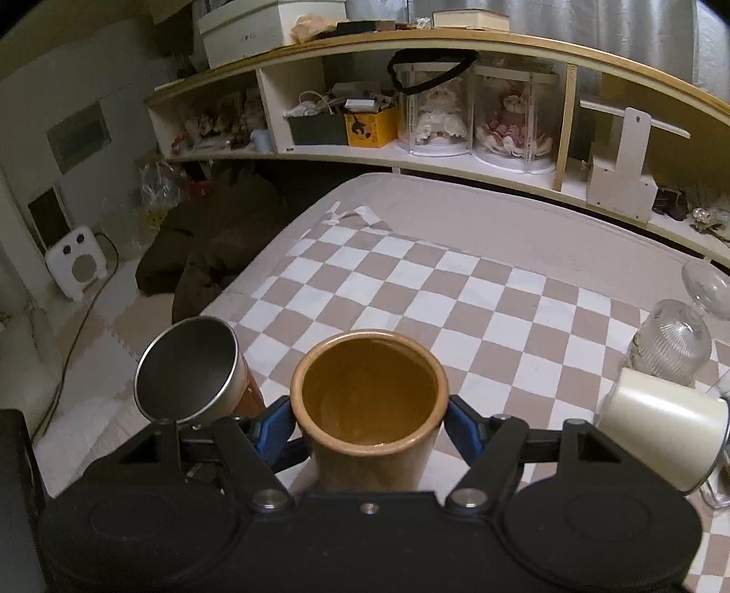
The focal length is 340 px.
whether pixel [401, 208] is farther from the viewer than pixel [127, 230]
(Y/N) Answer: N
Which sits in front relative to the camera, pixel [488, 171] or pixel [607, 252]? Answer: pixel [607, 252]
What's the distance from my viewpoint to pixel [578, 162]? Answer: 63.0 cm
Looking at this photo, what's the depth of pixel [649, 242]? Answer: 44.8 cm
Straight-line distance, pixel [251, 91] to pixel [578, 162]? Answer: 105.8 cm
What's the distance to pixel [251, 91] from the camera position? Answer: 95.2 cm
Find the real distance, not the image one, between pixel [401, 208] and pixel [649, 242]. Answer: 46.5 cm
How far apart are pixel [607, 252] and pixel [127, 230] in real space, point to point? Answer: 147.4 cm
